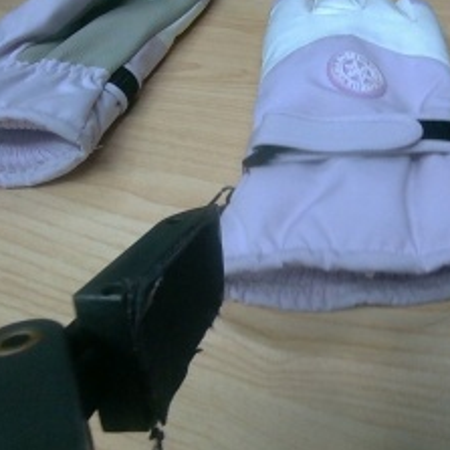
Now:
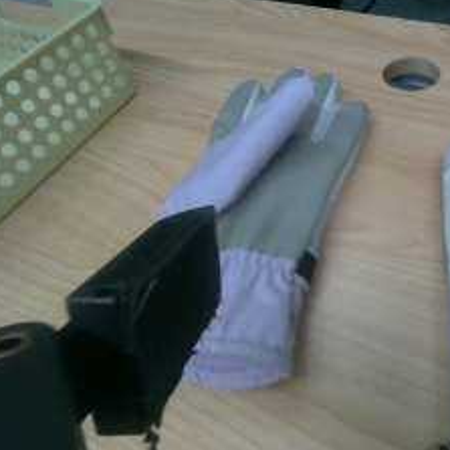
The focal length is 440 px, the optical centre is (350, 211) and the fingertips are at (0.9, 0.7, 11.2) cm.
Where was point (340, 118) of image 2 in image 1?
out of view
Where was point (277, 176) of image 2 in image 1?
[103, 18]
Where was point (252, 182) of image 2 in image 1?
[76, 24]
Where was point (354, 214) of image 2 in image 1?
[188, 59]
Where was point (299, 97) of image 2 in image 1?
out of view
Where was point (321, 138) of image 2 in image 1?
out of view
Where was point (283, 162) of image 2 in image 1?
[113, 10]
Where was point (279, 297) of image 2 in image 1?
[82, 90]
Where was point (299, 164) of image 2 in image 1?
[129, 11]
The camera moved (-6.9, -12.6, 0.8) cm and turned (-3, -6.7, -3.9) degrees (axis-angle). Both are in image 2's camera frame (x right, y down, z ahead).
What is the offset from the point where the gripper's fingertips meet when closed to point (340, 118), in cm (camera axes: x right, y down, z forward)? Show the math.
In image 1: out of view, so can't triangulate
Estimated depth ~ 32.1 cm
Right of the camera = (x - centre x) * depth / focal length = (340 - 350) * 32.1 / 440 = -0.7 cm
Down from the camera = (y - centre y) * depth / focal length = (118 - 211) * 32.1 / 440 = -6.8 cm
Offset = (right, down, depth) - fingertips = (-0.7, -6.8, 32.1) - (0.9, 0.7, 11.2) = (-1.6, -7.5, 20.9) cm
If I closed now, would that point be between the fingertips? no
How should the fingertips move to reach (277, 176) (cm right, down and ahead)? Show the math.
In image 1: (103, 18)
Lens distortion: small
Without the rotation = (103, 18) rotated by (3, 6.7, 3.9) degrees = (175, -13)
Disparity in y = -13 - 176 = -189 px
Pixels from centre = -13 - 211 = -224 px
Depth = (focal length * move down - pixels from centre * move ahead) / disparity = (440 * (-12.6) - (-224) * 0.8) / (-189) = (-5544 - (-179.2)) / (-189) = -5364.8 / (-189) = 28.4 cm
Right of the camera = (x - centre x) * depth / focal length = (277 - 350) * 28.4 / 440 = -4.7 cm
Down from the camera = (y - centre y) * depth / focal length = (176 - 211) * 28.4 / 440 = -2.3 cm
Offset = (right, down, depth) - fingertips = (-4.7, -2.3, 28.4) - (0.9, 0.7, 11.2) = (-5.6, -3.0, 17.2) cm
If I closed now, would that point be between the fingertips? no
